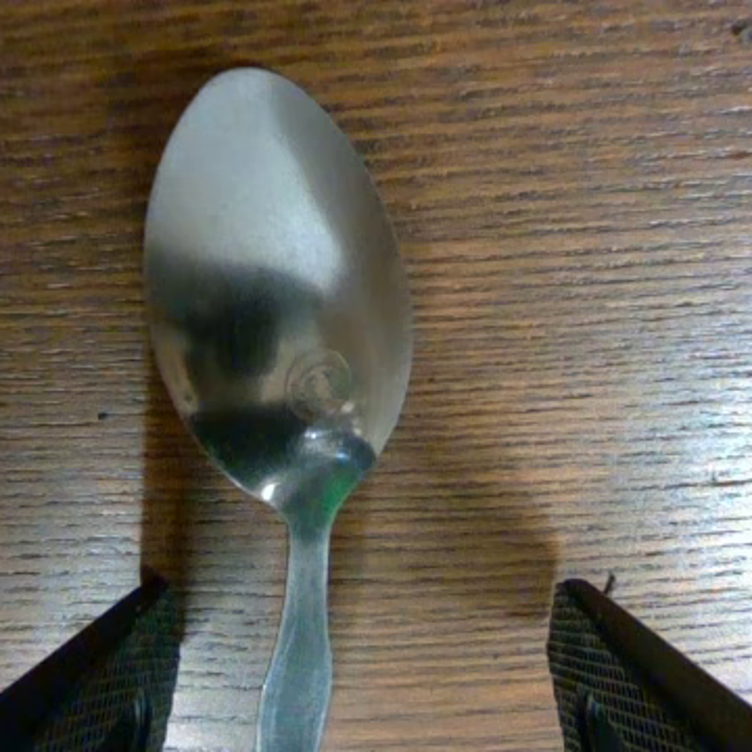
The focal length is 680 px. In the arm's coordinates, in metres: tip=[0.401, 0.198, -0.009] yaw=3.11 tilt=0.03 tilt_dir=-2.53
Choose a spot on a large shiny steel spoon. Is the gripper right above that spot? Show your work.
Large shiny steel spoon: at (278, 303)
Going straight down, the gripper lands at: (359, 610)
Offset right in the image ~ -0.009 m
Offset up in the image ~ 0.050 m
Image right, in the arm's axes = (cos(yaw), sin(yaw)) = (cos(3.11), sin(3.11)) = (-1.000, 0.032)
Image up, in the arm's axes = (-sin(yaw), cos(yaw)) = (-0.032, -1.000)
Move = offset right * image right + offset up * image up = -0.009 * (-1.000, 0.032) + 0.050 * (-0.032, -1.000) = (0.007, -0.050) m
Goal = tip + move = (0.401, 0.198) + (0.007, -0.050) = (0.408, 0.148) m
Length of the move = sqrt(0.007**2 + (-0.050)**2) = 0.050 m
Lined up (within 0.02 m)? 0.050 >= 0.02, so no
